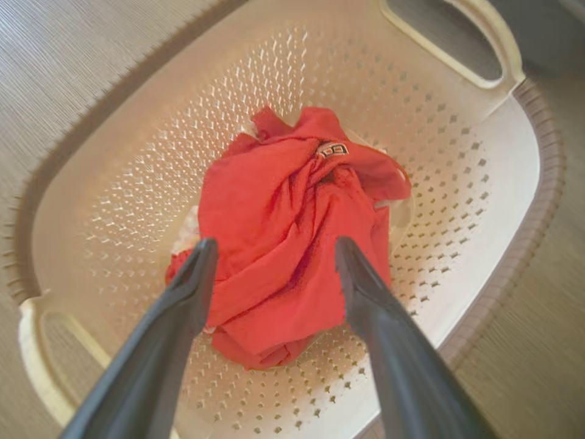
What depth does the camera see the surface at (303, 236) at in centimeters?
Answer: Maybe 22.4 cm.
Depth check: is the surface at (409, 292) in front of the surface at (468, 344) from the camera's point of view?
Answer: nope
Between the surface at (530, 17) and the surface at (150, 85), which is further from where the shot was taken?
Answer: It would be the surface at (530, 17).
